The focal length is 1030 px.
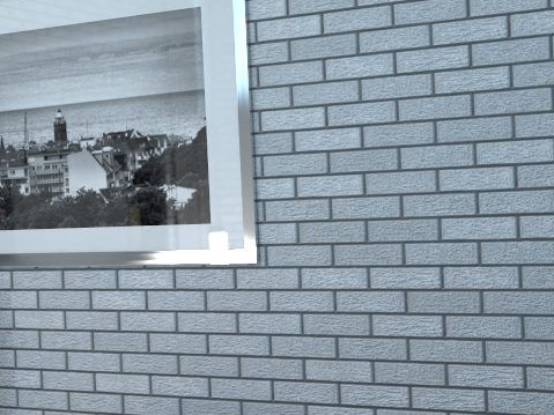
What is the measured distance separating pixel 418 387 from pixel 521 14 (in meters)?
1.14

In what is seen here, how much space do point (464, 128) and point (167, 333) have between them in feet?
4.06

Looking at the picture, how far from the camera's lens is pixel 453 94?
2.97m

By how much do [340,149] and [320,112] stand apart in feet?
0.44

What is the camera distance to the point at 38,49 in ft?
12.1

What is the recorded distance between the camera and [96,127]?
141 inches

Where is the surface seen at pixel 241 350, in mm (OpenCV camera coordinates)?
(-115, 465, 3351)

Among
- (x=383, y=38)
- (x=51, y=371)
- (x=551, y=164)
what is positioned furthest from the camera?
(x=51, y=371)

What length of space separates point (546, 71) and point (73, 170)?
1.68m

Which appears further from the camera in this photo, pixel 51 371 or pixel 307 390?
pixel 51 371

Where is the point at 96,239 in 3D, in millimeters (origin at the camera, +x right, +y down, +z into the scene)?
(-622, 111, 3591)

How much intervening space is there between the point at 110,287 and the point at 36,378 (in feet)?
1.57

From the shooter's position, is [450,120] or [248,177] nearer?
[450,120]

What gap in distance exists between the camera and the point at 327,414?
3.21 meters

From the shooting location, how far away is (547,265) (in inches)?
113

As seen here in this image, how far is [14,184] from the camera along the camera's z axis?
376 centimetres

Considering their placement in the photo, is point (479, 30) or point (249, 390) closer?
point (479, 30)

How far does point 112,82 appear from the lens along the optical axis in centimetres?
353

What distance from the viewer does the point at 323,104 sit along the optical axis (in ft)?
10.4

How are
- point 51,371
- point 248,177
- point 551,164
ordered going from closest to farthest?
point 551,164
point 248,177
point 51,371

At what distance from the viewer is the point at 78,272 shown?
144 inches

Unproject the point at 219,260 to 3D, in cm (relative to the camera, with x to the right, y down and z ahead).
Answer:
(-19, 17, 335)

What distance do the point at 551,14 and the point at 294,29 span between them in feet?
2.66
